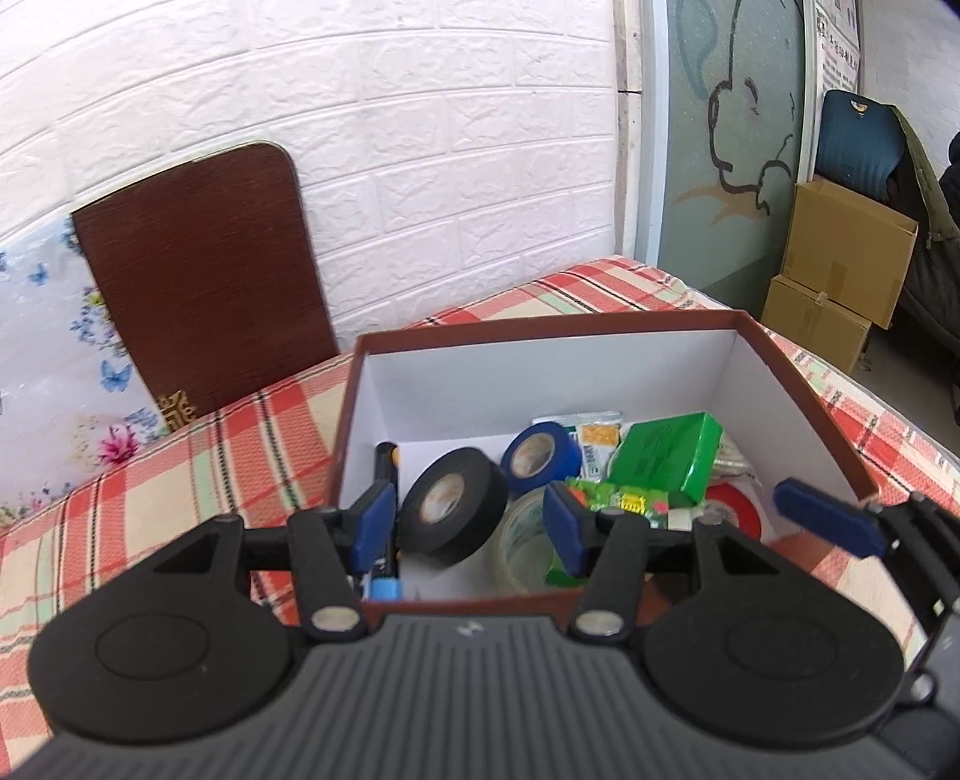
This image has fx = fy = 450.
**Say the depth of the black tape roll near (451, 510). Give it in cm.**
24.4 cm

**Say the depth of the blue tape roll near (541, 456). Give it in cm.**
28.8 cm

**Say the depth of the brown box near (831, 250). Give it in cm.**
80.2 cm

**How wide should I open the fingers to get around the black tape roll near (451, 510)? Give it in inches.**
2.7 in

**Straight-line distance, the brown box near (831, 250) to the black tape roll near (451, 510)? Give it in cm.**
115.3 cm

